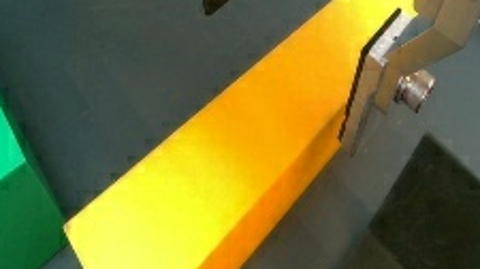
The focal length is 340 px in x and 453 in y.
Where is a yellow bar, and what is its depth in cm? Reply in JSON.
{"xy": [156, 248], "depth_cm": 10.5}
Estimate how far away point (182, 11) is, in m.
0.217
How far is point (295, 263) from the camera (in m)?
0.144
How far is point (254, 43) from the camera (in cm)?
20.8
